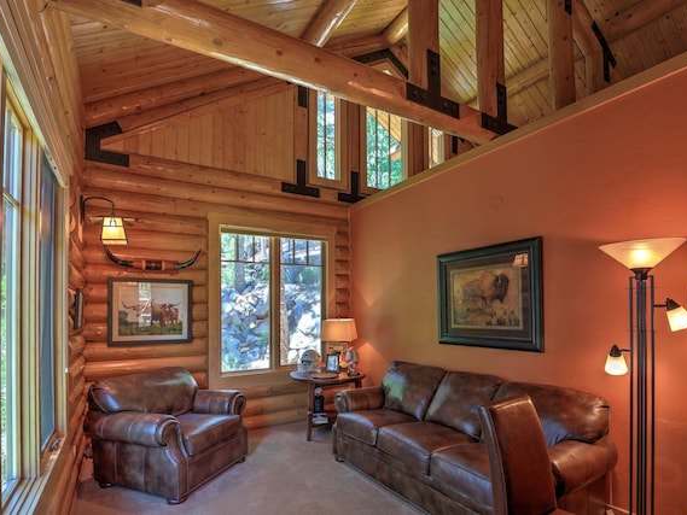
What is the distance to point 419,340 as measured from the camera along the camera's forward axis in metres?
4.45

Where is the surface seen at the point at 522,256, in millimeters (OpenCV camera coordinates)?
(1424, -10, 3333)

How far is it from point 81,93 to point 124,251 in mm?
1505

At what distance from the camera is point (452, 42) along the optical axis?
581 centimetres

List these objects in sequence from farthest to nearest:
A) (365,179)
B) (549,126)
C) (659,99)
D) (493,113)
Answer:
(365,179) → (493,113) → (549,126) → (659,99)

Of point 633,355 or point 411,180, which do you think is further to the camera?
point 411,180

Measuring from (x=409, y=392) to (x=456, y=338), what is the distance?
0.68m

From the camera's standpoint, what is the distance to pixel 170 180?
4654 mm

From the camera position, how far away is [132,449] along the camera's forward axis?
336 cm

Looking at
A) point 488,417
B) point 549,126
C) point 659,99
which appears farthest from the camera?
point 549,126

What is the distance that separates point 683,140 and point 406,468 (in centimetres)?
280

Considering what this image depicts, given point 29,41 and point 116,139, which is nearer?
point 29,41

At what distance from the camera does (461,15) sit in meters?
5.32

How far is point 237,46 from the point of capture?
2.80 metres

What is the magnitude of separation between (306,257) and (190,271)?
150 cm

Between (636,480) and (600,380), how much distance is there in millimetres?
596

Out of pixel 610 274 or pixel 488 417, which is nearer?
pixel 488 417

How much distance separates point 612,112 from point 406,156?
362cm

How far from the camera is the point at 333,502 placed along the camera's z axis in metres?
3.17

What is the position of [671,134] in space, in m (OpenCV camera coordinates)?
(1.95, -0.73, 2.47)

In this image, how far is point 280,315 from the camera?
5369 millimetres

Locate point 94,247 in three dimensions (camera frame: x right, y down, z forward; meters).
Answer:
(-2.44, -0.09, 4.22)

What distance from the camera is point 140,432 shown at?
329 cm
